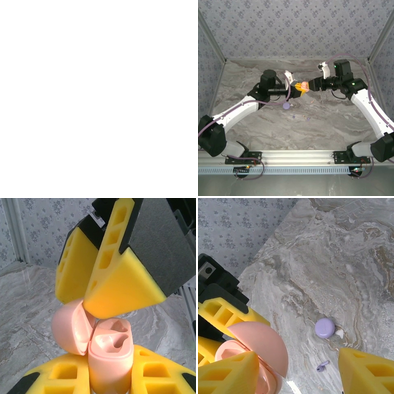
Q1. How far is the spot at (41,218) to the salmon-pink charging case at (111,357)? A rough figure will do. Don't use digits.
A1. Seventy-two centimetres

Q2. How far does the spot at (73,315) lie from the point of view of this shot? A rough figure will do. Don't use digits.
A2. Seven centimetres

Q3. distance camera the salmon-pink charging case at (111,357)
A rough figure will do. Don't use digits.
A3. Six centimetres

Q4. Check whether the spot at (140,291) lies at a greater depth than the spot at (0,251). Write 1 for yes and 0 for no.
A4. 0

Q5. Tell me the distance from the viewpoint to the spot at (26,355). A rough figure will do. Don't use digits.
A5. Thirty-eight centimetres

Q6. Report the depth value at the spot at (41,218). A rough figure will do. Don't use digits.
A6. Sixty-six centimetres

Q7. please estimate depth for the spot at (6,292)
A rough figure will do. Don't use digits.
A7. Fifty-four centimetres

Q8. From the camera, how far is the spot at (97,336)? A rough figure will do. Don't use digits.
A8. Seven centimetres

